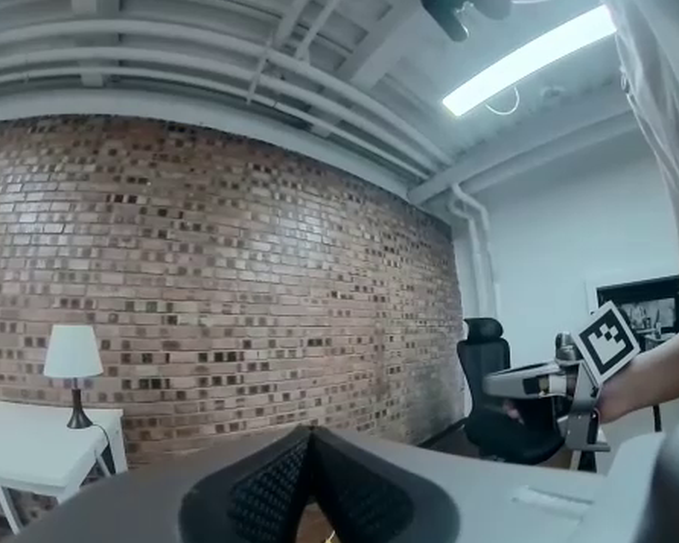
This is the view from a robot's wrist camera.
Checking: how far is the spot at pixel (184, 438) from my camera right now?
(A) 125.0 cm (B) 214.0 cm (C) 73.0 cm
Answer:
C
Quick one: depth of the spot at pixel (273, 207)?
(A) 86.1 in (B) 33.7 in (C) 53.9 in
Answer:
C
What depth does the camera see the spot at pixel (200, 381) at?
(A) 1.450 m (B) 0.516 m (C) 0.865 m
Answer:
C
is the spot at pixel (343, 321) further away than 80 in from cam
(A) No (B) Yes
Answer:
A
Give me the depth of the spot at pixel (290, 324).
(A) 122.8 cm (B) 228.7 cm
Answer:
A
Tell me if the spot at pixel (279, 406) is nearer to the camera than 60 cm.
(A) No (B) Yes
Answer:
A
